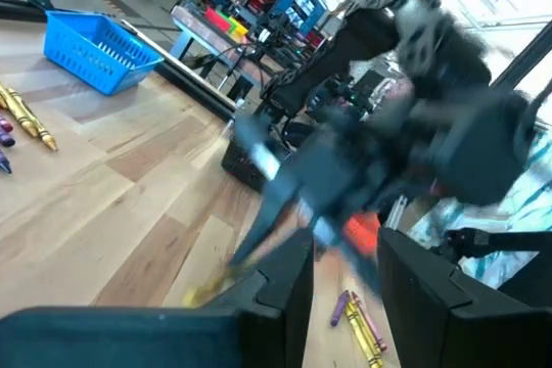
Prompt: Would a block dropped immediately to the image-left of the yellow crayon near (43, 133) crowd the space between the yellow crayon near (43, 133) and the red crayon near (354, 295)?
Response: no

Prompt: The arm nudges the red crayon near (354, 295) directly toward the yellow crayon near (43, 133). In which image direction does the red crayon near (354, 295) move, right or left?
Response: left

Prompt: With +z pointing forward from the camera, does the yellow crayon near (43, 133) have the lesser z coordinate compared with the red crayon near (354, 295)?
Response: yes

